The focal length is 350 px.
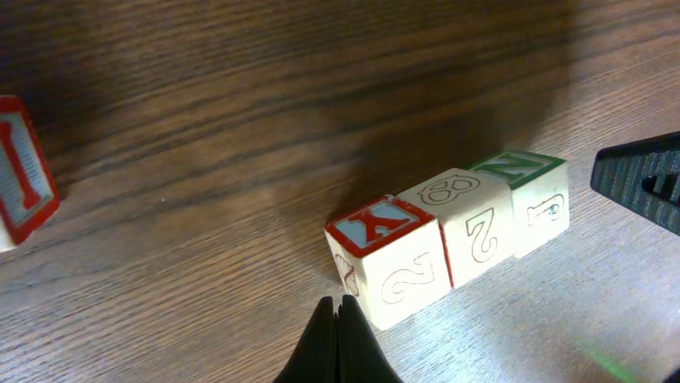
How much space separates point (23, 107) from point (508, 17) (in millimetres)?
162

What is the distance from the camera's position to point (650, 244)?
0.754 ft

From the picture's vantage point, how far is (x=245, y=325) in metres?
0.127

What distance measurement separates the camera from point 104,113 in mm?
93

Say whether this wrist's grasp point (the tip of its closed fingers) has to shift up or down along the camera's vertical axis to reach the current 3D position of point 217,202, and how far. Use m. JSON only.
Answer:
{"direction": "up", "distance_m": 0.030}

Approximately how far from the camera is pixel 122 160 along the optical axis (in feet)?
0.321

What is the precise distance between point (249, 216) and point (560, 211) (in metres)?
0.118

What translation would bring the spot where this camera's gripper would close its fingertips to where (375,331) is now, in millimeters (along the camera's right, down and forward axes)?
(16, 28, 58)

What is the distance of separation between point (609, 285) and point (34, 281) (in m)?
0.293

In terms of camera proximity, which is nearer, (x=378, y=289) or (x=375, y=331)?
(x=378, y=289)

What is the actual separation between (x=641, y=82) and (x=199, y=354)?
247 millimetres

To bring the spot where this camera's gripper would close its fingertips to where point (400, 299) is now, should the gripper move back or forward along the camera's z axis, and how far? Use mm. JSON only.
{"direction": "forward", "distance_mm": 18}

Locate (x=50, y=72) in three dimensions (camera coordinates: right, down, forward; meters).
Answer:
(-0.074, -0.030, 0.087)

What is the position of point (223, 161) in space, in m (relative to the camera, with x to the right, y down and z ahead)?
(-0.037, -0.010, 0.109)

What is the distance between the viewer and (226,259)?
0.386 feet

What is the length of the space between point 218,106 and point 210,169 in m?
0.019

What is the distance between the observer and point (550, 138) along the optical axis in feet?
0.540

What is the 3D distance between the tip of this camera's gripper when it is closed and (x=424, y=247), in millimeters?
36

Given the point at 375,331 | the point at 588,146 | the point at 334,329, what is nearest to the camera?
the point at 334,329

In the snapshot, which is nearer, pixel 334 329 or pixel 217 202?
pixel 334 329

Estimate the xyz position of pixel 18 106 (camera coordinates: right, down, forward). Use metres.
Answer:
(-0.078, -0.021, 0.083)

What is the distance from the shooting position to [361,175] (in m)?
0.129

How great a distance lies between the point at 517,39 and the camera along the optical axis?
0.142 m

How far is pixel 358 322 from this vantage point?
78 millimetres

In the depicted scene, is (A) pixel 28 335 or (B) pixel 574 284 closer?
(A) pixel 28 335

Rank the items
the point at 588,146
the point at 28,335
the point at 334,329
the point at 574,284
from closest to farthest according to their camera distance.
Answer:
the point at 334,329, the point at 28,335, the point at 588,146, the point at 574,284

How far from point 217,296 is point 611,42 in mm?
209
